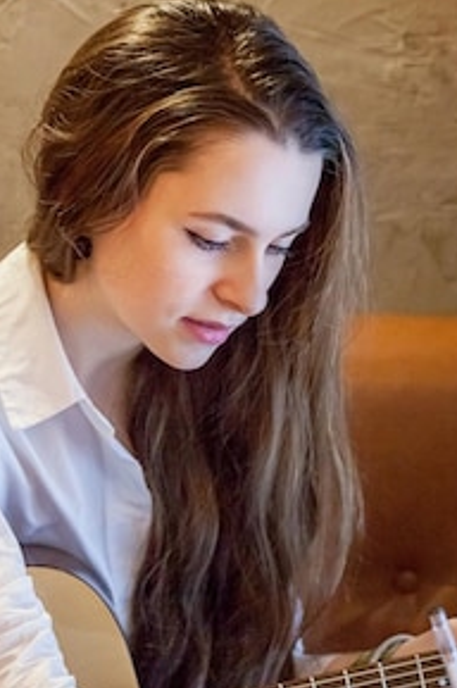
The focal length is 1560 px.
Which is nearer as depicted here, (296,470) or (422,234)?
(296,470)

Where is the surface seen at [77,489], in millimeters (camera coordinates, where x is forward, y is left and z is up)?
(1307, 127, -122)

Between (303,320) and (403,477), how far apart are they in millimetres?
359

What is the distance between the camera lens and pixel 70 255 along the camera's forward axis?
1.28 metres

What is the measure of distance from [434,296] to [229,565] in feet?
1.80

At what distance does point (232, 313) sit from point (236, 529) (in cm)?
27

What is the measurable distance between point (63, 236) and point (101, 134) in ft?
0.32

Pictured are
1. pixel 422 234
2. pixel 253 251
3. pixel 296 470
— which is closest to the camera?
pixel 253 251

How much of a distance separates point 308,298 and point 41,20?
566 mm

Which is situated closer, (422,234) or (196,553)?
(196,553)

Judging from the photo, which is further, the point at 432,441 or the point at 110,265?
the point at 432,441

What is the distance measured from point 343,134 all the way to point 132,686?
0.47 meters

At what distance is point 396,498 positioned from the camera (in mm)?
1650

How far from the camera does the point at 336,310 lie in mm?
1353

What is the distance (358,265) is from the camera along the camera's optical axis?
134 centimetres

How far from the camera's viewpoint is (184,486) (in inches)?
54.2

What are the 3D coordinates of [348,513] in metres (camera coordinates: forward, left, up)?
(1.44, -0.11, -0.16)

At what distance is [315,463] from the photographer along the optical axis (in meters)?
1.42

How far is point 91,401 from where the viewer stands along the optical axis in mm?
1343

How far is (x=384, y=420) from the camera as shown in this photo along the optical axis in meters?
1.64

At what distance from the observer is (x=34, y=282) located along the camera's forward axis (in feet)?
4.22

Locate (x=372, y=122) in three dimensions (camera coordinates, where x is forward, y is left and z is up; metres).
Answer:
(1.78, -0.16, 0.25)

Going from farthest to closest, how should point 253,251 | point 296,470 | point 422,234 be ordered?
point 422,234, point 296,470, point 253,251
